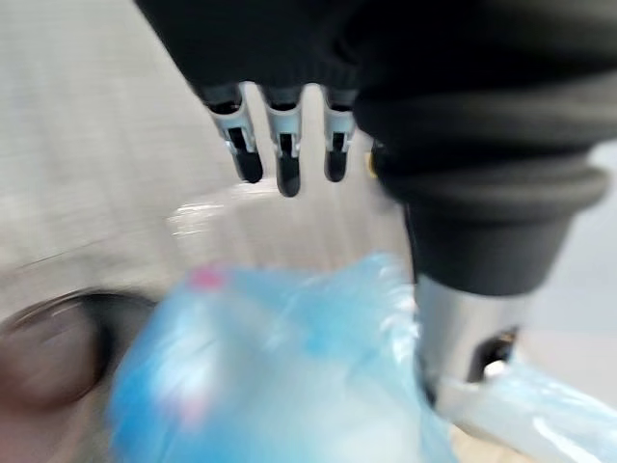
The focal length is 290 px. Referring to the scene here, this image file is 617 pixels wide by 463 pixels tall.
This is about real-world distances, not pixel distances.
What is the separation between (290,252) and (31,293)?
0.530 m

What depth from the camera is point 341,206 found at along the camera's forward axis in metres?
1.007

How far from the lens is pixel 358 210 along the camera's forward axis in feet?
3.535

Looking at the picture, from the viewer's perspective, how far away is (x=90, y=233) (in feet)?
1.637

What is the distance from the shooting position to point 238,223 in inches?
27.88

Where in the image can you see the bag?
(288, 358)

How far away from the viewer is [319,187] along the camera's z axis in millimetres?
924

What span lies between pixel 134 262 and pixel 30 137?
24.6 centimetres

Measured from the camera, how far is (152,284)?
56.3cm

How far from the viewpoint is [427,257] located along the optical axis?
0.059 m

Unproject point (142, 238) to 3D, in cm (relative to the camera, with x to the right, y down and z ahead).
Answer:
(-33.1, -0.4, 55.5)

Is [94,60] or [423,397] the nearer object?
[423,397]

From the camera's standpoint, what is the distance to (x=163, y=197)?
585mm

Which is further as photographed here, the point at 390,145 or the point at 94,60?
the point at 94,60

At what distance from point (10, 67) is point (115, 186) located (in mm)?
218

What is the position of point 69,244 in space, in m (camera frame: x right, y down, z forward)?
(-0.405, 0.006, 0.479)

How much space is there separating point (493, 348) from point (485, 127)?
1.88 inches

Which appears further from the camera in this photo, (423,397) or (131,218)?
(131,218)
